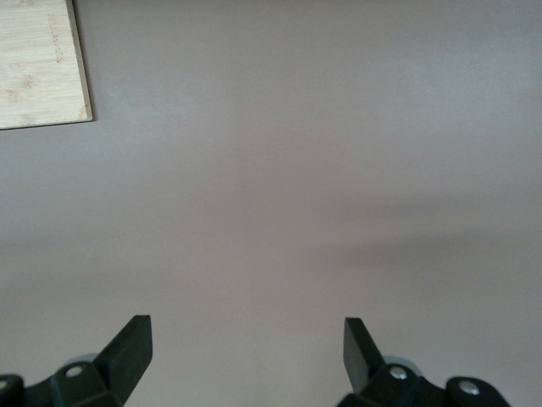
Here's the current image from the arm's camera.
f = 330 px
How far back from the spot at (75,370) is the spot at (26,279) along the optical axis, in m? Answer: 0.464 meters
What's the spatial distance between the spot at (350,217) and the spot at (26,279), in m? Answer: 0.582 meters
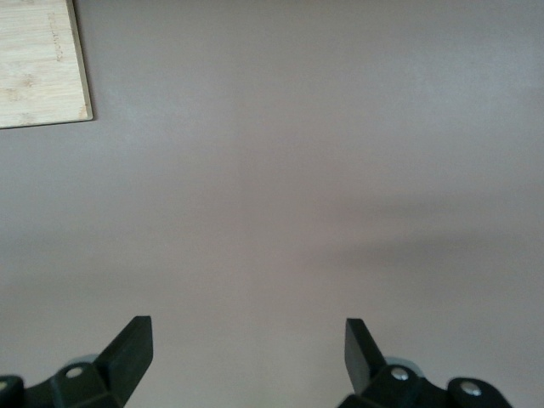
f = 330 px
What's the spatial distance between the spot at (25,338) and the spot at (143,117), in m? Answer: 0.465 meters
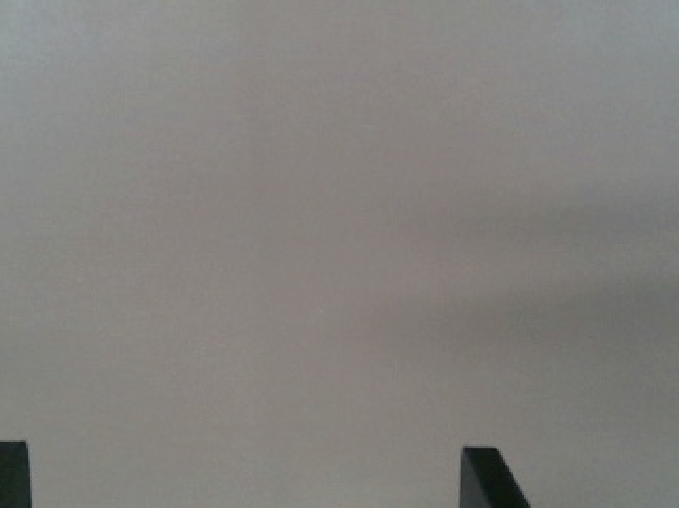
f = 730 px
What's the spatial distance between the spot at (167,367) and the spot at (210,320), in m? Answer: 0.054 meters
